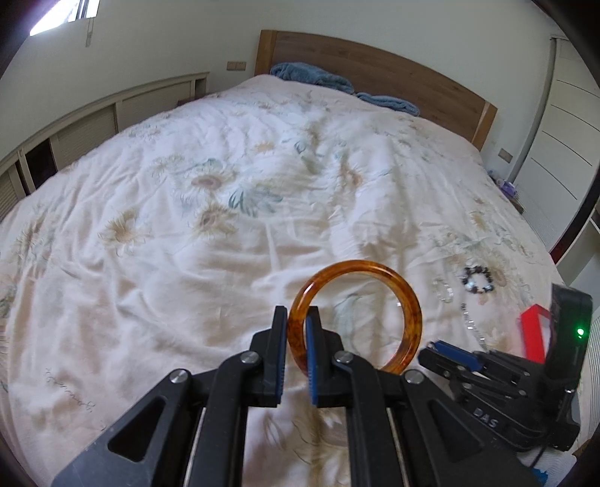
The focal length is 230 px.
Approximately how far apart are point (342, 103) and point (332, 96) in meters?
0.096

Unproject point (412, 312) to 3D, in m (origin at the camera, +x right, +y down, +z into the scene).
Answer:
(0.069, 0.036, 0.122)

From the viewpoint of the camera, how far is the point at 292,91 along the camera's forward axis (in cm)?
102.4

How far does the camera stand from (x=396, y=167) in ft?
1.614

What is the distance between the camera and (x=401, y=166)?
530 mm

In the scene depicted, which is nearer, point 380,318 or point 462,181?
point 380,318

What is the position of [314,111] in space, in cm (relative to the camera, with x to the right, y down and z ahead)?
(7.3, -58.2, 82.1)

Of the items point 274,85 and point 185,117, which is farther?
point 274,85

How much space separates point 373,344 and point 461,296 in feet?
0.593

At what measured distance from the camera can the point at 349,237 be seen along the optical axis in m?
0.271

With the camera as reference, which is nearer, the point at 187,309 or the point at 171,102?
the point at 187,309

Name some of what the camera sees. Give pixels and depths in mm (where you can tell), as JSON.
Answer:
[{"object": "amber bangle", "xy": [354, 317]}, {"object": "red box", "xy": [534, 332]}, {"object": "wooden headboard", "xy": [394, 71], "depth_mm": 1126}, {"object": "bedspread", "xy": [188, 187], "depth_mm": 312}]

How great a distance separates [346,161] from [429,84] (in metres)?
1.435

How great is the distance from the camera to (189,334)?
165 millimetres

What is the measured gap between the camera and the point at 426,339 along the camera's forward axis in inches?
8.50

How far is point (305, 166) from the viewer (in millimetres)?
411

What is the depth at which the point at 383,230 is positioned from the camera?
0.290 m

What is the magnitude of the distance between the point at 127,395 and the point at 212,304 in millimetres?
116
